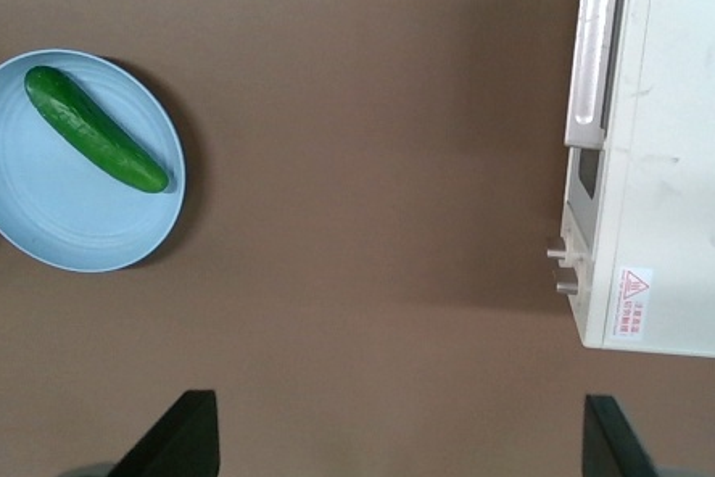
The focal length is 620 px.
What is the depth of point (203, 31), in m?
0.600
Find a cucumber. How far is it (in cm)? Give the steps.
Position in the image: (63, 103)
Opposite edges: (28, 70), (154, 193)
Apparent size = √((154 − 28)² + (193 − 70)²) = 176 px
Real size ≈ 16.4 cm
Depth = focal length × real size / apparent size = 620 × 16.4 / 176 = 57.8 cm
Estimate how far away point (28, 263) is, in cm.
66.7
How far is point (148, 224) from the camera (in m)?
0.645
